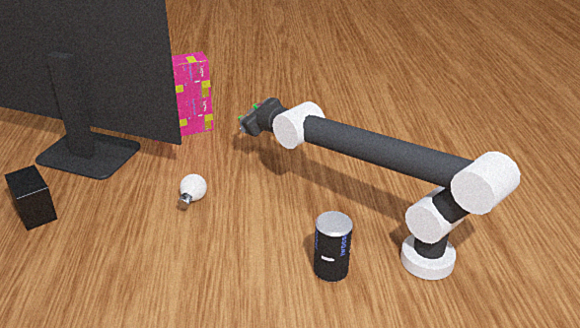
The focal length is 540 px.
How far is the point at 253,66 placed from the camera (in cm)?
178.0

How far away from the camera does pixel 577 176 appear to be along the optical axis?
4.229 feet

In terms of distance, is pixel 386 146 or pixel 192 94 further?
pixel 192 94

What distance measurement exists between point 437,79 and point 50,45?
113.2 centimetres

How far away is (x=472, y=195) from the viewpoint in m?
0.860

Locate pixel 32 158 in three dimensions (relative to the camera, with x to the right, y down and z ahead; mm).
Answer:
(-650, -14, 1330)

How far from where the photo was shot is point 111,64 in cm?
115.4

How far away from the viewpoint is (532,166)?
132.0cm

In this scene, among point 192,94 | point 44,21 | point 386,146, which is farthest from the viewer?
point 192,94

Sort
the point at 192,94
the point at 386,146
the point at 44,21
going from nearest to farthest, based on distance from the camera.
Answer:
the point at 386,146 → the point at 44,21 → the point at 192,94

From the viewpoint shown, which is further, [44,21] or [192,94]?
[192,94]

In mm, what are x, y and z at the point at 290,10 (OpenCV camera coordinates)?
(2, -646, 2236)

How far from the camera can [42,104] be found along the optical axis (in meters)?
1.299

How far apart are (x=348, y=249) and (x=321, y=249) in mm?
50

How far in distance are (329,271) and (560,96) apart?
103.9 cm

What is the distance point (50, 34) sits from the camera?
3.828 feet

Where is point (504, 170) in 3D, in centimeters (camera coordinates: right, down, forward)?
(33.4, 1.0, 85.7)

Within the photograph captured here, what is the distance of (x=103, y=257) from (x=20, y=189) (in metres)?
0.230

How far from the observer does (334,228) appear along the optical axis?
951 millimetres

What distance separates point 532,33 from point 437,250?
1.358m

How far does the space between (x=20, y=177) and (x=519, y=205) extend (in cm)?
107.4

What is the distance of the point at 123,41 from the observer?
1.109 meters
